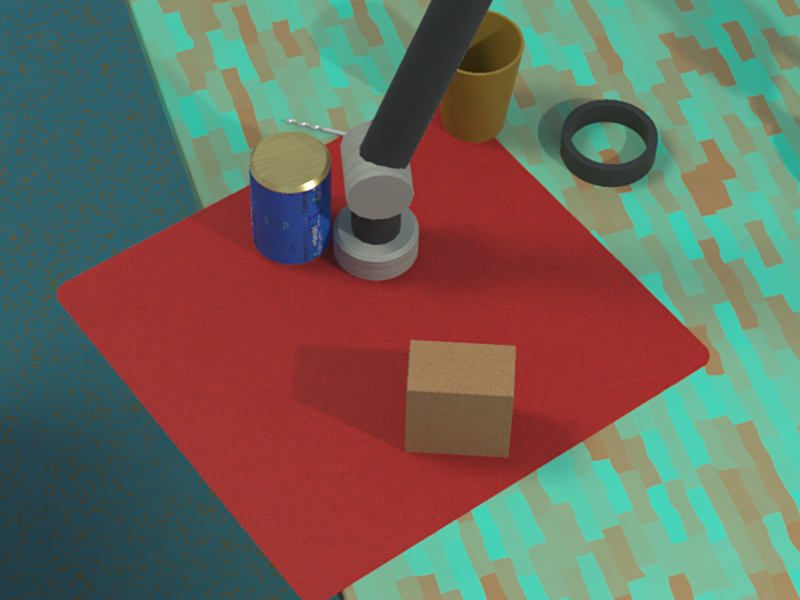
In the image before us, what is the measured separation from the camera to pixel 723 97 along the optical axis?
230.9 cm

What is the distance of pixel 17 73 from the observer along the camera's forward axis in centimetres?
335.2

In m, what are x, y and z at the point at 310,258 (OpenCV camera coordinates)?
(-0.083, -0.038, 2.163)

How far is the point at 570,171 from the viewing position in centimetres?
224.5

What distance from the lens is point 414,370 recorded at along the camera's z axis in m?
1.982

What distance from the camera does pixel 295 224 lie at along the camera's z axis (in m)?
2.118

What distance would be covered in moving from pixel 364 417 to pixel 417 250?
0.625ft

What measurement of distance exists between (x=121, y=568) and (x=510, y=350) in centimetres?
99.4

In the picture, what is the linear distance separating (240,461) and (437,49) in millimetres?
396

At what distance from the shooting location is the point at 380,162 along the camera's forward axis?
2054mm

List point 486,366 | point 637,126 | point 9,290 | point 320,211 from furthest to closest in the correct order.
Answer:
point 9,290 > point 637,126 > point 320,211 > point 486,366

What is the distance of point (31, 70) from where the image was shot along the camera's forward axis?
3.356m

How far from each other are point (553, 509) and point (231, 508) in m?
0.276

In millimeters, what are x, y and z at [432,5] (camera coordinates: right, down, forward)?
(27, -243, 1934)

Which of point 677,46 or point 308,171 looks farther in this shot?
point 677,46

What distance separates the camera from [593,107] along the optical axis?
2.266 meters

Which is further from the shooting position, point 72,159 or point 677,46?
point 72,159

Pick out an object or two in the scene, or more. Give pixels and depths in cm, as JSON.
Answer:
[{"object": "can", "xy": [291, 197], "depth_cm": 208.8}]
